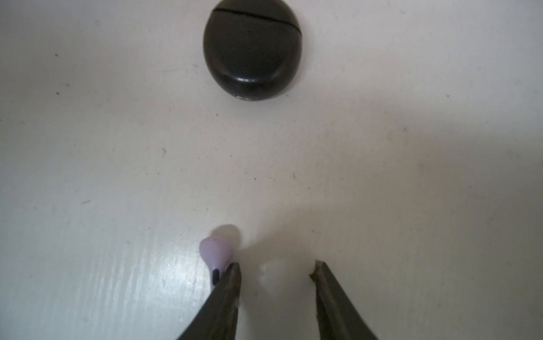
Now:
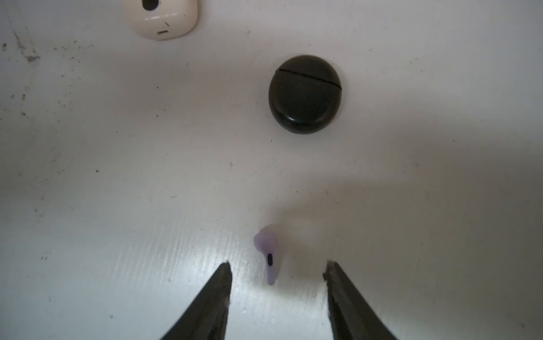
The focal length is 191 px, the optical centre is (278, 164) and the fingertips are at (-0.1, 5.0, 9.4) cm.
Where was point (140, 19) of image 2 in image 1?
out of view
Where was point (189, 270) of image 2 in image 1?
[112, 301]
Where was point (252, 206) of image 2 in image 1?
[196, 204]
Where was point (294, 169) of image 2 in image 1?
[250, 149]
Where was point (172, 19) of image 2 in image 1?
out of view
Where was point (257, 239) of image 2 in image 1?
[205, 247]
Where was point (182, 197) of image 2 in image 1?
[98, 201]
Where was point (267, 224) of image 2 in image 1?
[218, 226]
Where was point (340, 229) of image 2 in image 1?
[315, 222]
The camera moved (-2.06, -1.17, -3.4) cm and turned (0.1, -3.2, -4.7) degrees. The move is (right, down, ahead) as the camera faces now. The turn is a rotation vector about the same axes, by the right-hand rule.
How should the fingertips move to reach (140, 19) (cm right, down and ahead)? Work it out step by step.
Same point in image 1: out of view, so can't triangulate
Depth ~ 13.5 cm
Right of the camera ~ -9.8 cm
Down from the camera ~ -9.6 cm
Offset = (right, down, depth) - fingertips = (-9.8, -9.6, 13.5) - (-0.1, 5.0, 9.4) = (-9.7, -14.6, 4.1) cm
Is that point where the fingertips would close? no
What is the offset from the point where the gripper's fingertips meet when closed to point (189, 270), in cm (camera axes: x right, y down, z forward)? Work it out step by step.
Same point in image 1: (112, 301)
Lens distortion: small
With the camera's turn undone = (112, 301) rotated by (-0.1, 3.2, 4.7) degrees = (120, 282)
Disparity in x = 120 - 189 = -69 px
Pixels from centre = 120 - 278 = -158 px
Depth = (focal length * move right - pixels from centre * move ahead) / disparity = (191 * (-2.06) - (-158) * (-3.4)) / (-69) = (-393.46 - 537.2) / (-69) = -930.66 / (-69) = 13.5 cm
Right of the camera ~ -6.3 cm
Down from the camera ~ 7.0 cm
Offset = (right, down, depth) - fingertips = (-6.3, 7.0, 13.5) - (-0.1, 5.0, 9.4) = (-6.2, 2.0, 4.1) cm
Is that point where the fingertips would close? no
